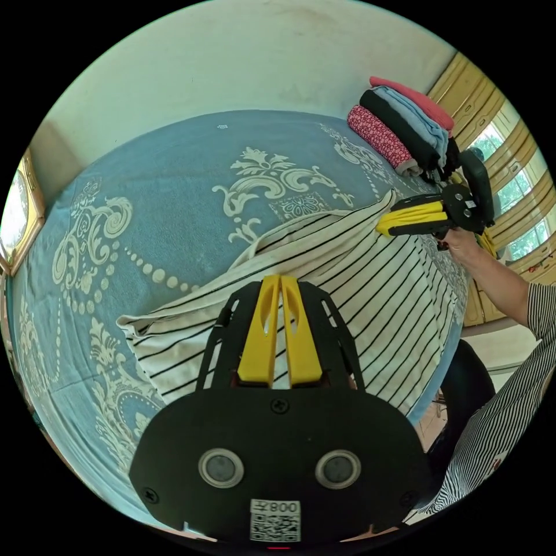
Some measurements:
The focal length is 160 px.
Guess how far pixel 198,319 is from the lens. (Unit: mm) The depth is 200 millimeters.
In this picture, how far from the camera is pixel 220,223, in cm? I'd estimate 25.7 centimeters.
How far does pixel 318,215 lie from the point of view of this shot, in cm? Close to 30.1 centimeters.
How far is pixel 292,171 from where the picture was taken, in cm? It's about 33.9 centimeters away.
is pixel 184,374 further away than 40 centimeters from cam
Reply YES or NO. NO
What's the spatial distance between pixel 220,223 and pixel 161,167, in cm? That's roughly 23.9 centimeters.
